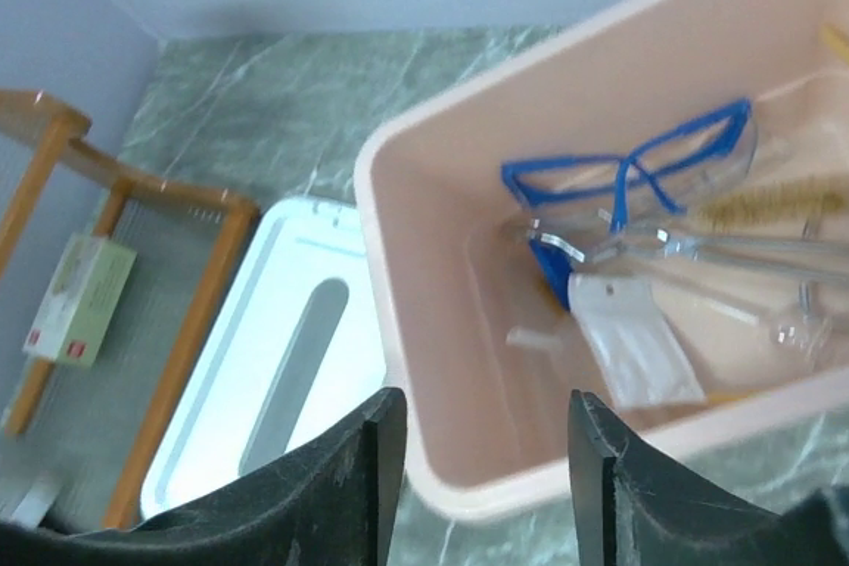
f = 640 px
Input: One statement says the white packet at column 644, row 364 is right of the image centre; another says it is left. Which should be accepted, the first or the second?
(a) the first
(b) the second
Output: a
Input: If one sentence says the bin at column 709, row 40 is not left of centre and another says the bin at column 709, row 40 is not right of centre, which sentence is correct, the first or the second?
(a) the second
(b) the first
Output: b
